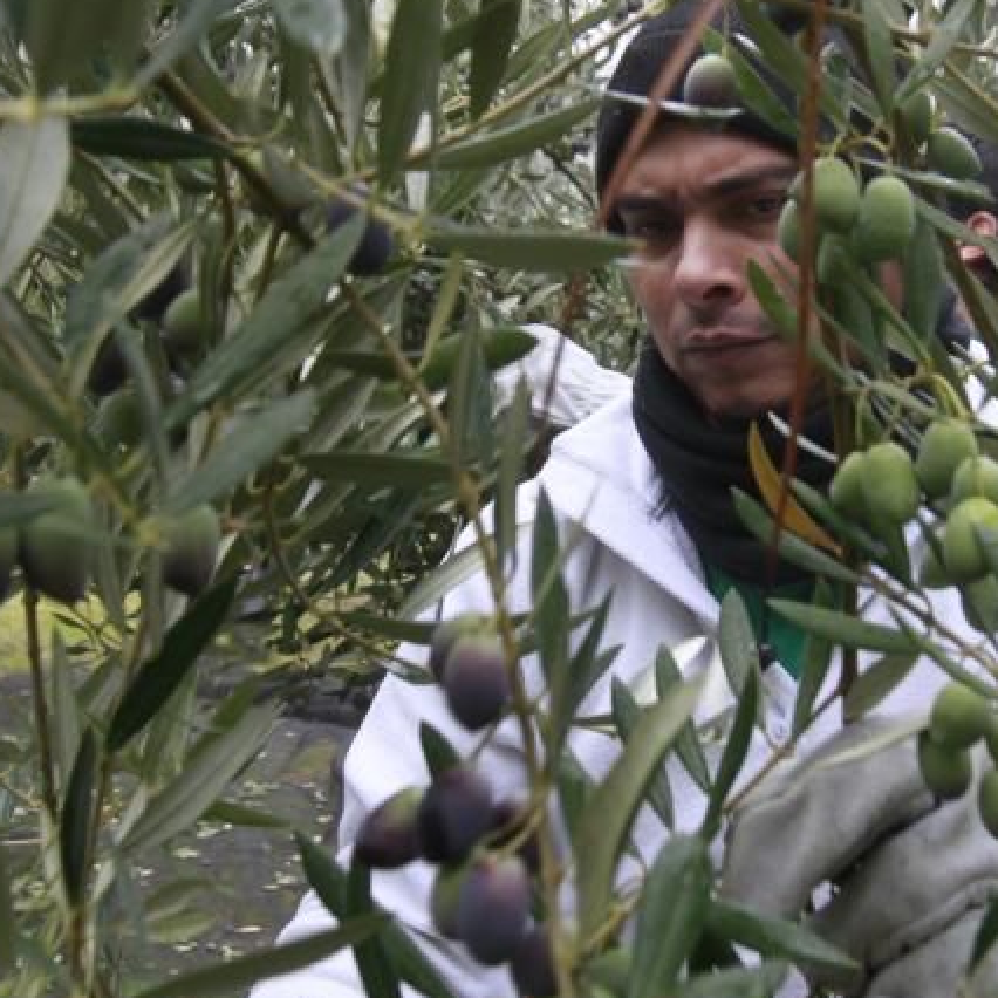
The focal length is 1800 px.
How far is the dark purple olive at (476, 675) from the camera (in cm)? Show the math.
Endpoints: (475, 631), (475, 731)
Real size ~ 2.8 cm
Size in pixels = 731 - 631 = 100 px
Depth = focal length * real size / size in pixels = 1800 * 2.8 / 100 = 50.4 cm
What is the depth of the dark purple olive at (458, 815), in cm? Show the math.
Endpoints: (458, 765), (458, 863)
Real size ~ 2.7 cm
Size in pixels = 863 - 765 = 98 px
Depth = focal length * real size / size in pixels = 1800 * 2.7 / 98 = 49.6 cm
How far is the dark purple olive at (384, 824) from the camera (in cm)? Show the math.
Endpoints: (402, 789), (402, 867)
Real size ~ 2.4 cm
Size in pixels = 867 - 789 = 78 px
Depth = focal length * real size / size in pixels = 1800 * 2.4 / 78 = 55.4 cm
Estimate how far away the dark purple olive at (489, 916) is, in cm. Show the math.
Endpoints: (494, 853), (494, 966)
Real size ~ 3.0 cm
Size in pixels = 966 - 853 = 113 px
Depth = focal length * real size / size in pixels = 1800 * 3.0 / 113 = 47.8 cm
